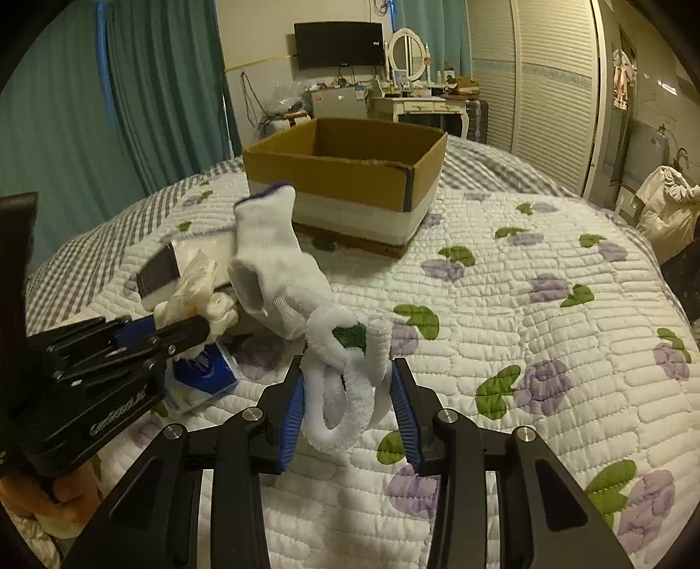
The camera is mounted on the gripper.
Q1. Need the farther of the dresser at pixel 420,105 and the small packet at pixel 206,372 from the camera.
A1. dresser

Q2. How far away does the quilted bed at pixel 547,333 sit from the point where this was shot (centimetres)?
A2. 18

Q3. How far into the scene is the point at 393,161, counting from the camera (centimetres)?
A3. 39

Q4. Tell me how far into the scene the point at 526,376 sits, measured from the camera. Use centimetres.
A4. 16

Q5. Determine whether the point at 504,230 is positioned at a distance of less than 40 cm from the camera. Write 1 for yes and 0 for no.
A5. 1

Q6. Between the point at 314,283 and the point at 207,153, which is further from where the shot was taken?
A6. point at 207,153

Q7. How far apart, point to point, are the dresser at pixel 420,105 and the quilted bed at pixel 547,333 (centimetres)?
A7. 214

